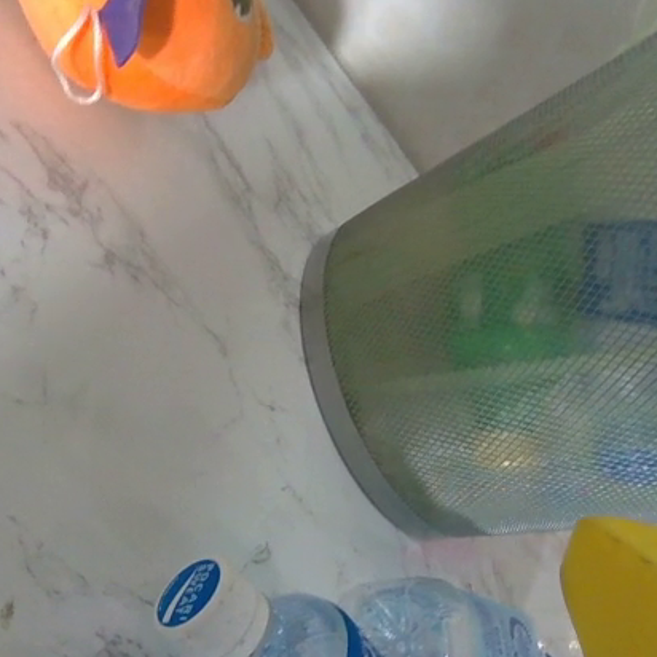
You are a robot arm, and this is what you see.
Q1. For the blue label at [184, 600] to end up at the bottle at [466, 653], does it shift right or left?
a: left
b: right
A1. b

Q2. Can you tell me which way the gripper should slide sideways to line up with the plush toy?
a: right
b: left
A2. b

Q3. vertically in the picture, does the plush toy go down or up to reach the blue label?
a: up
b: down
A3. b

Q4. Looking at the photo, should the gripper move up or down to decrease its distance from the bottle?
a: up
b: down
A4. b

